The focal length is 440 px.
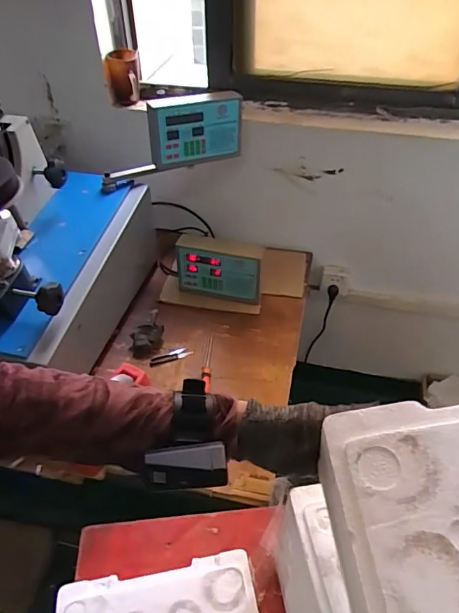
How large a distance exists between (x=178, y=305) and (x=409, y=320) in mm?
759

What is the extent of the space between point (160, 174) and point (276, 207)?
1.118 ft

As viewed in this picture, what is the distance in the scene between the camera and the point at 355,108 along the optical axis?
1.125 metres

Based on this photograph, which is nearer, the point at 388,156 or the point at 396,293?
the point at 388,156

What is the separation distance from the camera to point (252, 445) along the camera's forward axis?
412 millimetres

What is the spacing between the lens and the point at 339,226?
4.190 feet

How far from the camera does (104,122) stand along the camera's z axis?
1197 mm

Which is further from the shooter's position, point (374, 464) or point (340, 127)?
point (340, 127)

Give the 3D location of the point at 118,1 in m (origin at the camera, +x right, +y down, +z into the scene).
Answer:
(-0.271, -0.743, 1.074)

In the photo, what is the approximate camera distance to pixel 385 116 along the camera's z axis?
1.129m

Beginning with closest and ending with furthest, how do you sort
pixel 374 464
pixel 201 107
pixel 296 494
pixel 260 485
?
1. pixel 374 464
2. pixel 296 494
3. pixel 260 485
4. pixel 201 107

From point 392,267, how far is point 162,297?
70.1 cm

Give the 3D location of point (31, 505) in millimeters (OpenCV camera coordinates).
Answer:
(-603, 607, 1345)

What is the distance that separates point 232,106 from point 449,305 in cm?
87.9

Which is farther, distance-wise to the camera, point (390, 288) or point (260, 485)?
point (390, 288)

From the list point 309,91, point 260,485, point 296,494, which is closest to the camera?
point 296,494

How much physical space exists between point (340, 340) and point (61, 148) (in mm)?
1071

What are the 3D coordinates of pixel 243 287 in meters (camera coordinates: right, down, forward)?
(0.037, -0.050, 1.140)

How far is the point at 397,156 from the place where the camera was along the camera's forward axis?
1.110 m

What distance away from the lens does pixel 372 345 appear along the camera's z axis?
4.932ft

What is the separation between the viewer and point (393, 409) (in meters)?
0.346

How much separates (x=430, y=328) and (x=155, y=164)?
38.59 inches

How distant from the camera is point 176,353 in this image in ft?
3.447
